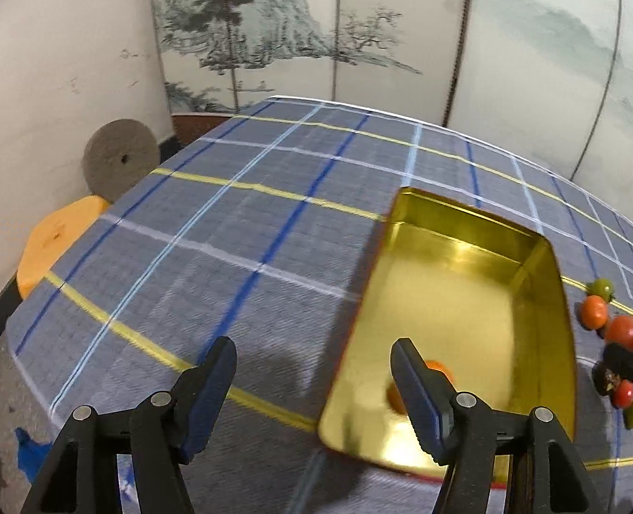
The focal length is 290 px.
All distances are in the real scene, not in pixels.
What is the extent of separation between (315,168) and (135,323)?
0.28m

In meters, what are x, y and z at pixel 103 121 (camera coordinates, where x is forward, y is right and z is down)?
(1.051, -1.079, -0.704)

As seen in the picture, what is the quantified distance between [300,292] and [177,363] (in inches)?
4.53

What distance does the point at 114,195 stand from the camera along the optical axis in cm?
120.2

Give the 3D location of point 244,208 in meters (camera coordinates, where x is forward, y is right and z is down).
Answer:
(0.312, -0.080, -0.055)

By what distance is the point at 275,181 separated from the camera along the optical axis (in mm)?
347

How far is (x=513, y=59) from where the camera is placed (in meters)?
0.53

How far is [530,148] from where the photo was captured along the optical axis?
27.20 inches

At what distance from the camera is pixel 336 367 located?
196 mm

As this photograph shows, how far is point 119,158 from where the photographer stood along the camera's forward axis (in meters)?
1.17

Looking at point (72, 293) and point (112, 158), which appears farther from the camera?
point (112, 158)

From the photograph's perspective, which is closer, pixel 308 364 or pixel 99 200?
pixel 308 364

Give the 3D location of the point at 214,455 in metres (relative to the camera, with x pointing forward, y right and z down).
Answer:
(0.147, -0.066, 0.129)

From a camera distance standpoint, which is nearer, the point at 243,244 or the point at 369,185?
the point at 243,244

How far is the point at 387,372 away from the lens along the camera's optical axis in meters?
0.19

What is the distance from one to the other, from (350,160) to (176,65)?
1405 millimetres

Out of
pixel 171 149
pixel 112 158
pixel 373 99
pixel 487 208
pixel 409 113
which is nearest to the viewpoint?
pixel 487 208

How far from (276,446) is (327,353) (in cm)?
7.7

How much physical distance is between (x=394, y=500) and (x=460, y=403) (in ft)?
0.42

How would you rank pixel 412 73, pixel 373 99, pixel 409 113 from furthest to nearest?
pixel 373 99 → pixel 409 113 → pixel 412 73

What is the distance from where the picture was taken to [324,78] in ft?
3.31

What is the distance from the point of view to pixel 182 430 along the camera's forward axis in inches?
2.40
